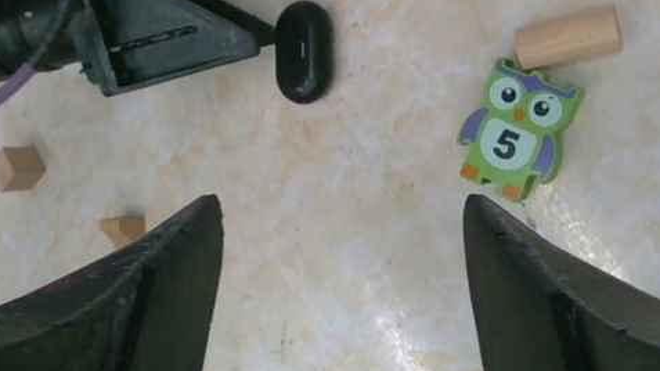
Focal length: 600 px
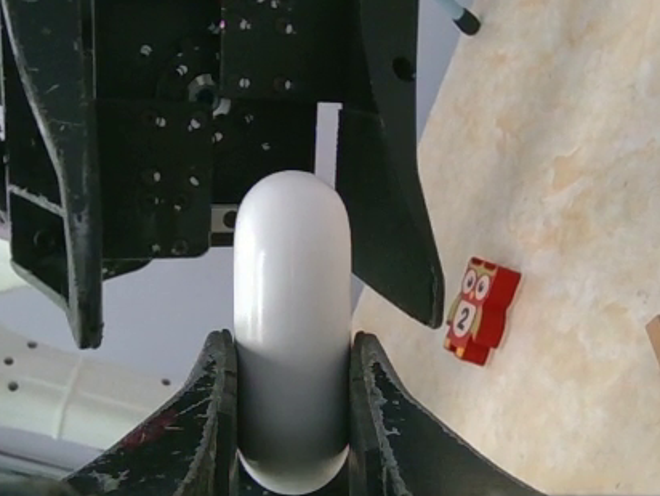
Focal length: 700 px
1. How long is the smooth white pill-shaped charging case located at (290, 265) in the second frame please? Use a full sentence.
Taking its longest dimension, the smooth white pill-shaped charging case located at (290, 265) in the second frame measures about 6.3cm.
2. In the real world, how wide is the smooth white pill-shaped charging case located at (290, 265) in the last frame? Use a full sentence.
A gripper closing on the smooth white pill-shaped charging case located at (290, 265) in the last frame needs an opening of about 2.2cm.
